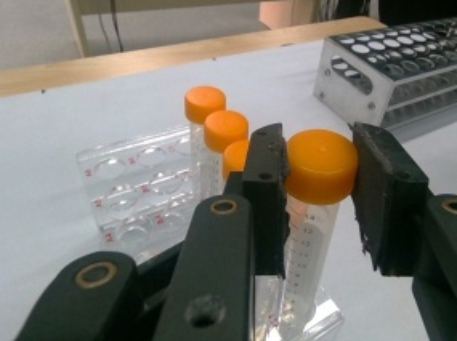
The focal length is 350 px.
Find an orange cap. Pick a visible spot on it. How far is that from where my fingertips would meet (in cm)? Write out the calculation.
Where the fingertips would meet: pixel (313, 155), depth: about 11.2 cm
Orange cap: pixel (206, 98), depth: about 17.5 cm
Ahead = object depth - fingertip depth = 17.5 - 11.2 = 6.3 cm
Right of the fingertips: about -4.8 cm
Down from the fingertips: about -2.7 cm
Distance = sqrt(ahead^2 + right^2 + down^2) = sqrt(6.3^2 + (-4.8)^2 + (-2.7)^2) = 8.4 cm
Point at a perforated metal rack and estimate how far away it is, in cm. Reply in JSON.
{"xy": [398, 72], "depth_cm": 33.1}
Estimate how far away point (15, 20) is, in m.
2.005
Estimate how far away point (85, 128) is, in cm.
32.9
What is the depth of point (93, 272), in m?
0.058
